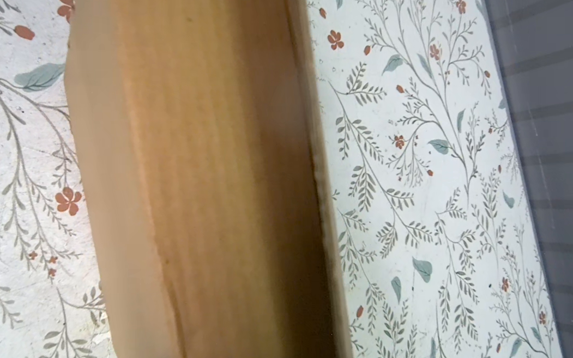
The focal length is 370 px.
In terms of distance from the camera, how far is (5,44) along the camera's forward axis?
191 millimetres

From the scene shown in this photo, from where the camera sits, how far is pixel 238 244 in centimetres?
9.3

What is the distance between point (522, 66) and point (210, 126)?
509mm

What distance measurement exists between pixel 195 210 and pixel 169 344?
0.099 ft

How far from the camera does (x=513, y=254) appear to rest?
452 mm

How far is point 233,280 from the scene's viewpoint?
9.2 centimetres

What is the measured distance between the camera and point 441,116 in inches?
15.44

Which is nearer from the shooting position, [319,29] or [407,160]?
[319,29]

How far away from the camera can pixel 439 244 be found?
381 mm

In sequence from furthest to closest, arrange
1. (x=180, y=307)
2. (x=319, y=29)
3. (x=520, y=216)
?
1. (x=520, y=216)
2. (x=319, y=29)
3. (x=180, y=307)

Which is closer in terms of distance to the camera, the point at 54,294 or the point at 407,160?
the point at 54,294

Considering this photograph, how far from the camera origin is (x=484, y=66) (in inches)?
17.28

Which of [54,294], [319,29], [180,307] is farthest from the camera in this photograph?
[319,29]

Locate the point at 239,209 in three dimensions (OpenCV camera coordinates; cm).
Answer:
(-1.2, 0.7, 9.3)

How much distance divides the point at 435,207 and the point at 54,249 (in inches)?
13.08

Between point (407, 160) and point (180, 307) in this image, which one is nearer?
point (180, 307)

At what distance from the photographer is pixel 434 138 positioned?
384 millimetres

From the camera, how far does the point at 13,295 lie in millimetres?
188

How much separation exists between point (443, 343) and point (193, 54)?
38.3 cm

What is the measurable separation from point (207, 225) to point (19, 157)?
0.538ft

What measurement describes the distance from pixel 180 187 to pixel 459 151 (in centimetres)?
38.2

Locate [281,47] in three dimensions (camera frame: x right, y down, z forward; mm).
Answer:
(-2, -34, 102)

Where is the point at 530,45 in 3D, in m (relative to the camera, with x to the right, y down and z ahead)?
(0.293, -0.151, 0.462)
